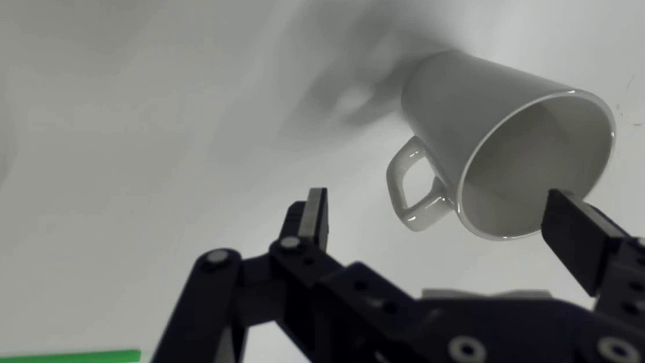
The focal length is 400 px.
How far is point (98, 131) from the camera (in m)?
0.236
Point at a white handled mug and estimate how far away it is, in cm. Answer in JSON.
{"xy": [512, 138], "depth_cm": 25.0}
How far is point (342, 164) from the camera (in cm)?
29.4
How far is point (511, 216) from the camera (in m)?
0.224
